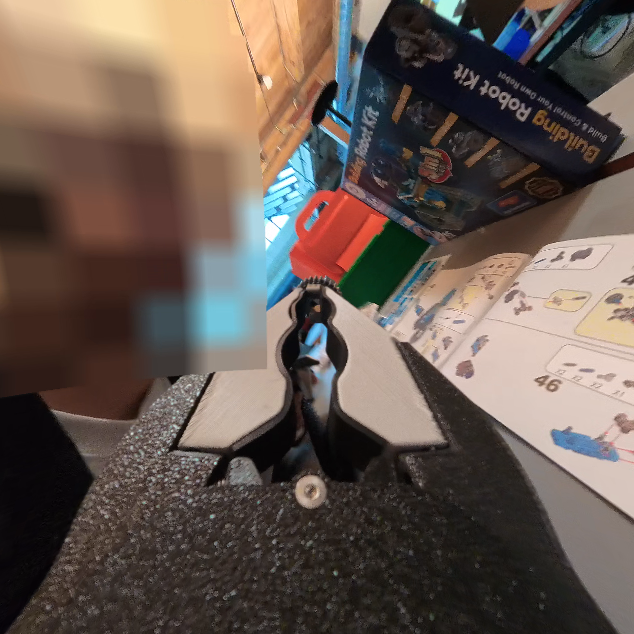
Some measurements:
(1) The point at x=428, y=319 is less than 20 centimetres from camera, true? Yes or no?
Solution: no
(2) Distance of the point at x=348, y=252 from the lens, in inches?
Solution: about 31.5 inches
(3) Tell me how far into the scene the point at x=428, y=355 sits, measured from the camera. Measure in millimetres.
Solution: about 256 millimetres
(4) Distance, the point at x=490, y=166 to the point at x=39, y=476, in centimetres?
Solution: about 45.6 centimetres
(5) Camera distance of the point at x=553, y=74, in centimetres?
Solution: about 169.8 centimetres
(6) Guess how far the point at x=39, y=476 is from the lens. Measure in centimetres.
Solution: about 18.5 centimetres
